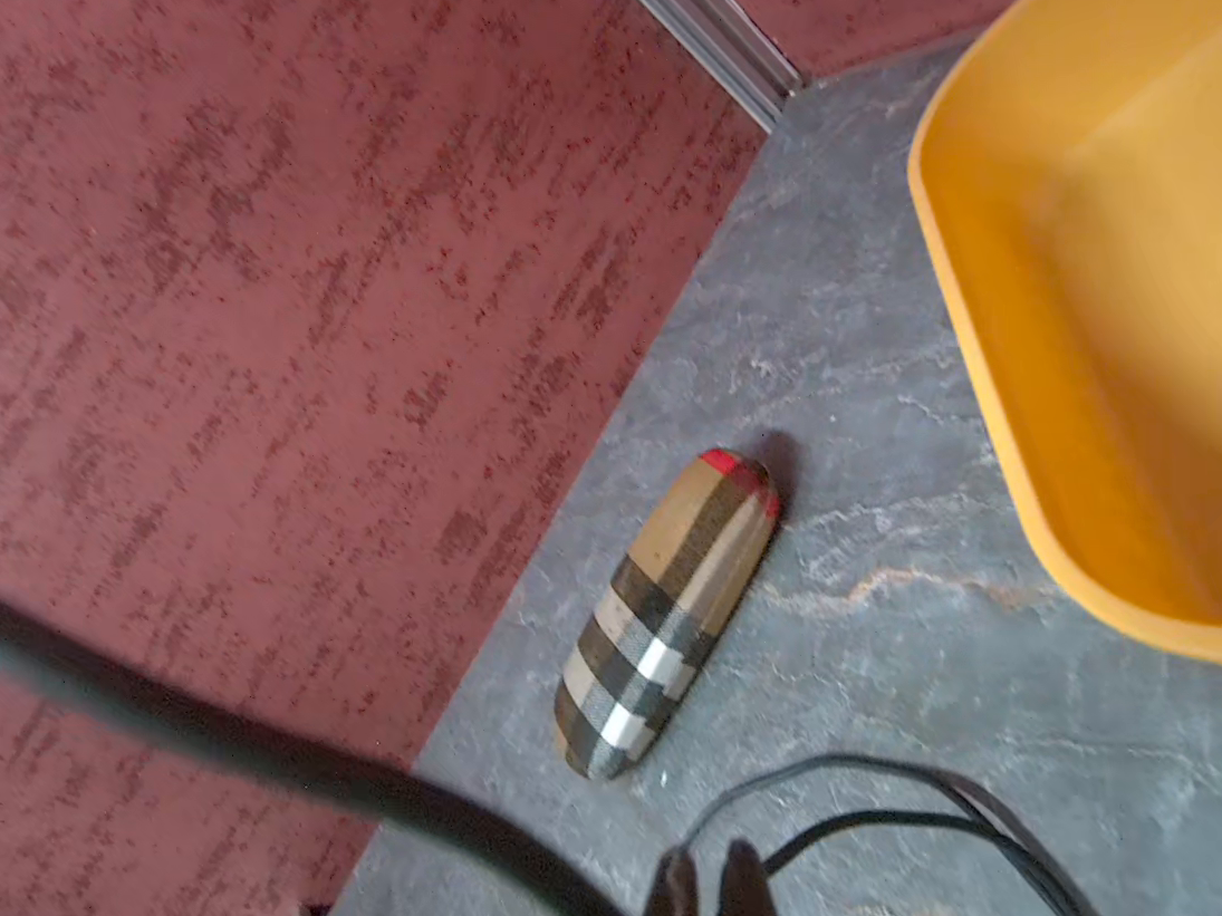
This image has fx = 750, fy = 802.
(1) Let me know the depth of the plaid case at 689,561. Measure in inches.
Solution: 13.5 inches
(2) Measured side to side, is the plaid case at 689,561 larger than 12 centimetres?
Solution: no
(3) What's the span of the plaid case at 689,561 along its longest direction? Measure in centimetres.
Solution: 15.5 centimetres
